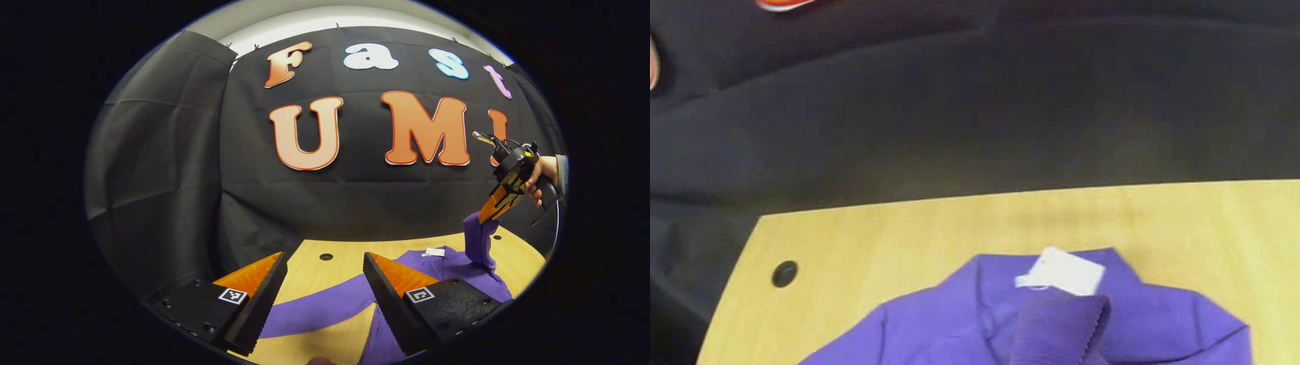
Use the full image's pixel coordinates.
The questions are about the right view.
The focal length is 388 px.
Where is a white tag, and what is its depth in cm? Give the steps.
Location: (1061, 271)
Edge pixels: (1030, 266), (1103, 277)
Size in the image = sqrt((1103 - 1030)^2 + (277 - 266)^2) = 74 px
Actual size: about 8.7 cm
Depth = focal length * actual size / size in the image = 388 * 8.7 / 74 = 45.6 cm
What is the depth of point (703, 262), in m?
0.649
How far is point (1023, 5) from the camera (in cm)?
25.3
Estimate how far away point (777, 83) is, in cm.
32.4
